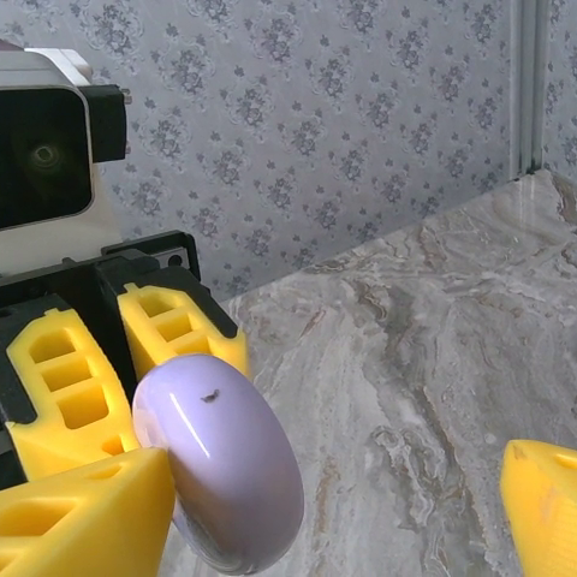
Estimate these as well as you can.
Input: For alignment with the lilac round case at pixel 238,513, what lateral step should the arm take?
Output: 1.9 cm left.
